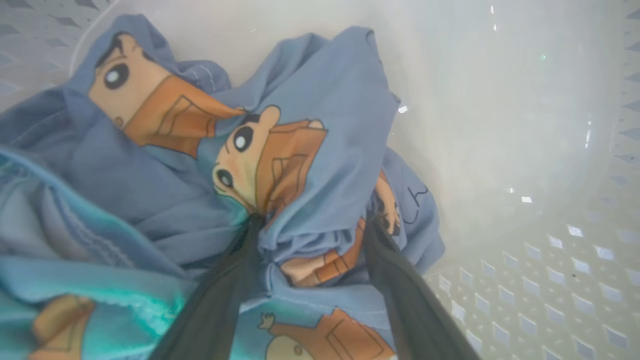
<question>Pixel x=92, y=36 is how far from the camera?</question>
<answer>About 0.126 m.</answer>
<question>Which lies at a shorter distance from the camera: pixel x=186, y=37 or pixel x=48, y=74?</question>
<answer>Pixel x=48, y=74.</answer>
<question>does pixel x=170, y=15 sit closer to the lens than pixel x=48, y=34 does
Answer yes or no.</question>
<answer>No.</answer>
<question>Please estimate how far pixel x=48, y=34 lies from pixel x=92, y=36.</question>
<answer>About 0.020 m.</answer>
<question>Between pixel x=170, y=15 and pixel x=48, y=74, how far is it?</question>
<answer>About 0.073 m.</answer>
